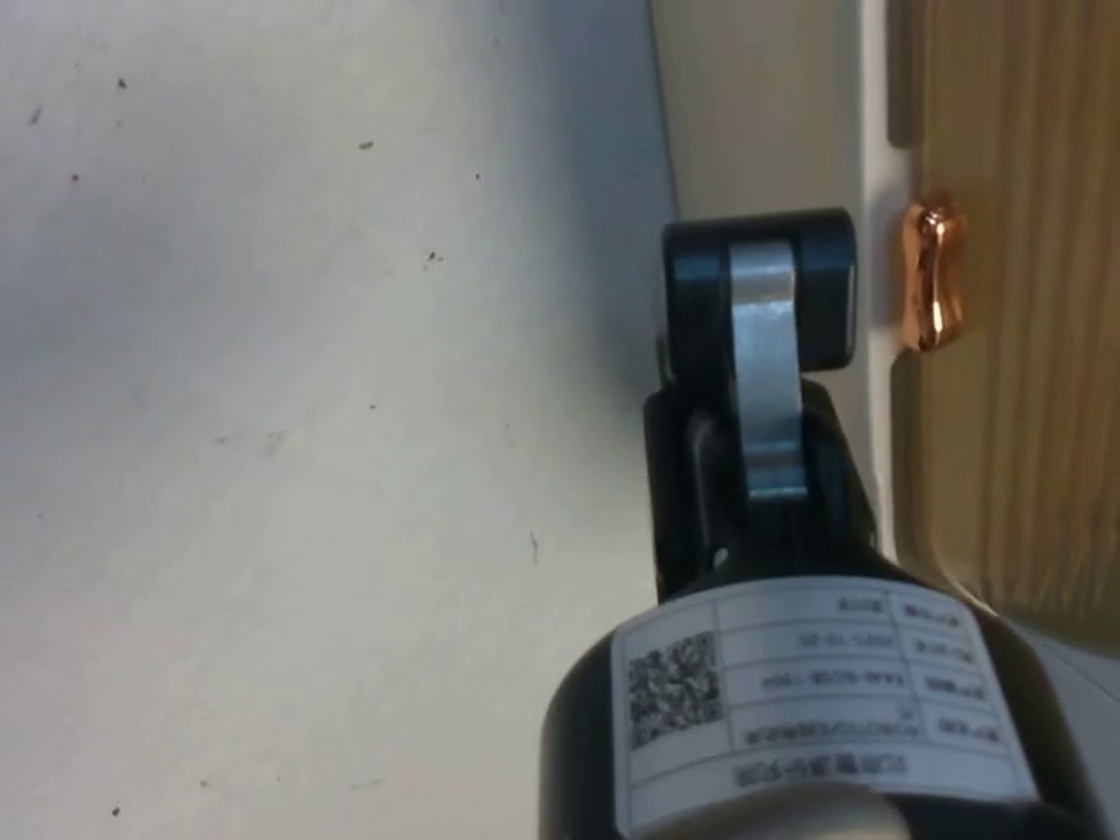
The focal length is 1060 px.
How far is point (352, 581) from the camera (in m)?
0.42
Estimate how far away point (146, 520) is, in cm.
36.6
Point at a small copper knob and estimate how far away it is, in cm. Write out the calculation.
Location: (931, 223)
Edge pixels: (933, 196), (933, 349)
Span in pixels = 349 − 196 = 153 px
Actual span ≈ 4.1 cm
Distance from the camera = focal length × actual span ÷ span in pixels = 1060 × 4.1 ÷ 153 = 28.4 cm
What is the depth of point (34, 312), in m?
0.32
